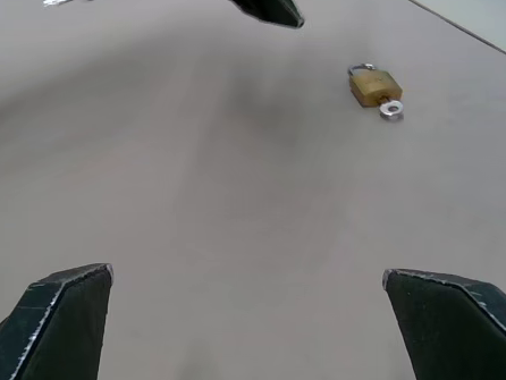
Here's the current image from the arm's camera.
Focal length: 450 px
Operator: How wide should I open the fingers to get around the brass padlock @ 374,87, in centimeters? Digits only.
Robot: 3.1
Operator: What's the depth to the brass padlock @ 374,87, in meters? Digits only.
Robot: 0.245
